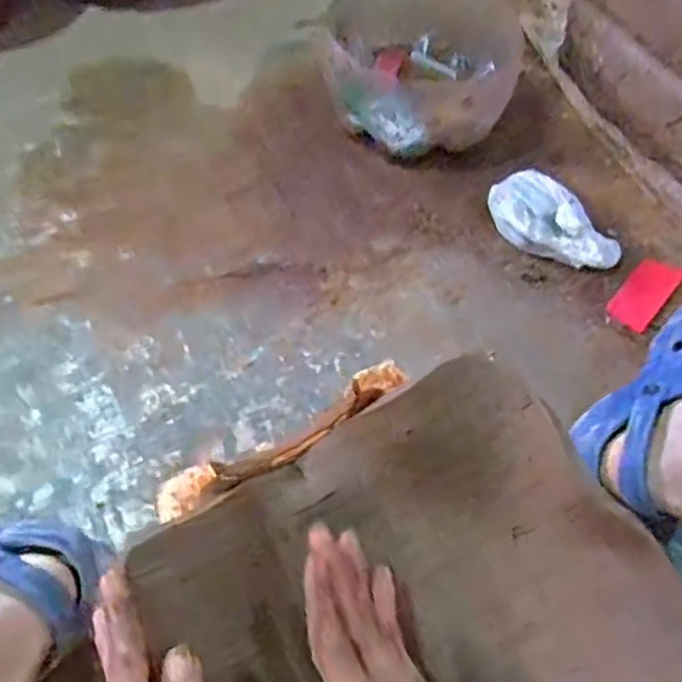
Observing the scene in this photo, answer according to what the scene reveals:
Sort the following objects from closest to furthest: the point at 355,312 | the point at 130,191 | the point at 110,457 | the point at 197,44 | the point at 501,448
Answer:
the point at 501,448
the point at 110,457
the point at 355,312
the point at 130,191
the point at 197,44

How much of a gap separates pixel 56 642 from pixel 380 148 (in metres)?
0.62

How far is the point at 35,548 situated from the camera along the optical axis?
478 millimetres

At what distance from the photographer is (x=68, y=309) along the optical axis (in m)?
0.67

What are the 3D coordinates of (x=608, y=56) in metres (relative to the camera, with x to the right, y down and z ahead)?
(0.342, -0.365, 0.801)

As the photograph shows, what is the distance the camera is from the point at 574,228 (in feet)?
2.29

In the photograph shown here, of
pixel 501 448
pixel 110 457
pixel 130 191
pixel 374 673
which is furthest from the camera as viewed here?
pixel 130 191

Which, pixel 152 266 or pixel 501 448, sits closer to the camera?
pixel 501 448

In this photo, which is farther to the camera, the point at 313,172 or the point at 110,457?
the point at 313,172

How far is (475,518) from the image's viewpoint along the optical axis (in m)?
0.45

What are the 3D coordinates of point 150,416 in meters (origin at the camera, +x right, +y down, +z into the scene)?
(-0.180, 0.071, 0.614)

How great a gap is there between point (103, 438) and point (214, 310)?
0.554ft

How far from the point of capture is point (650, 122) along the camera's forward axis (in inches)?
30.86

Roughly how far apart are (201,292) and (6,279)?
0.20 meters

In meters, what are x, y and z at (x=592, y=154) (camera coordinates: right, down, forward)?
(0.326, -0.243, 0.817)

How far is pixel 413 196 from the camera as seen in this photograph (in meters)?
0.78

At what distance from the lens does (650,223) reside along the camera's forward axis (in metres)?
0.76

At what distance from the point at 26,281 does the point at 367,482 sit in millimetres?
446

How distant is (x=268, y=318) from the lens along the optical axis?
0.67m

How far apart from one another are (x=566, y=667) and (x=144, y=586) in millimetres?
269

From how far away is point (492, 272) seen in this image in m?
0.71

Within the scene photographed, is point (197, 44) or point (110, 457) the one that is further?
point (197, 44)

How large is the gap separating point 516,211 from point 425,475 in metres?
0.37
